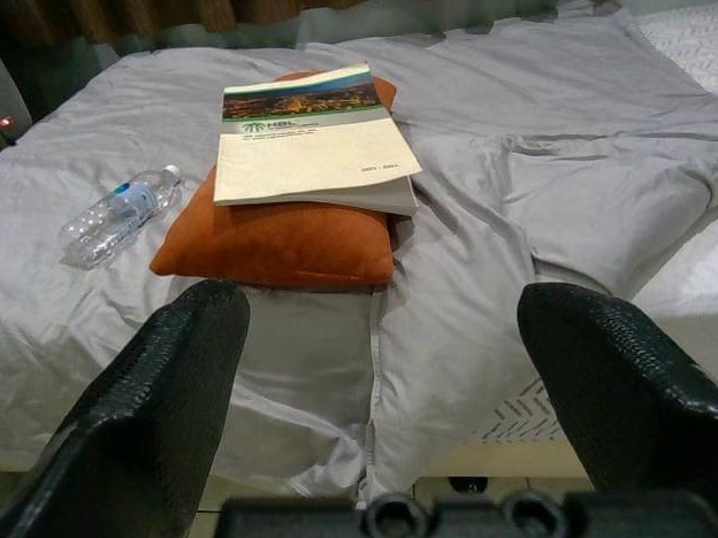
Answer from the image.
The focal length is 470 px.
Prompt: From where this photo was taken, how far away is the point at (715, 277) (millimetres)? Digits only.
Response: 479

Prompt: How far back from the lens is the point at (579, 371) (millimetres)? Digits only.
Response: 80

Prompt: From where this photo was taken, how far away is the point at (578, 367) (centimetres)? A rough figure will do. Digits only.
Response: 8

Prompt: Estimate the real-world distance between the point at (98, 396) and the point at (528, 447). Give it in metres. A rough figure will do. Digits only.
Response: 0.61

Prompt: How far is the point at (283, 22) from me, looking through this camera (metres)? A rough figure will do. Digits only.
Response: 1.15

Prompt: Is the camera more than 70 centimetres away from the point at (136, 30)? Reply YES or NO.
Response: YES.

